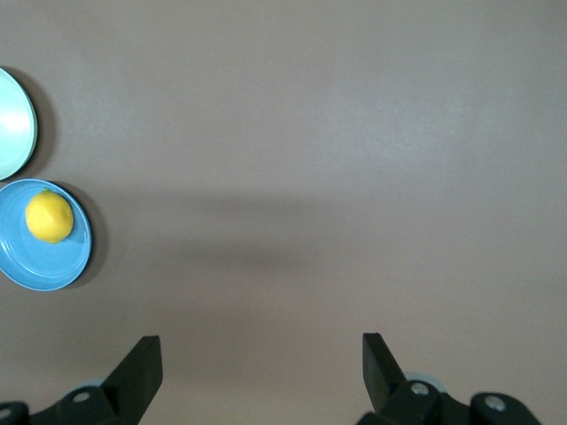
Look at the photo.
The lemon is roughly 0.08 m across.
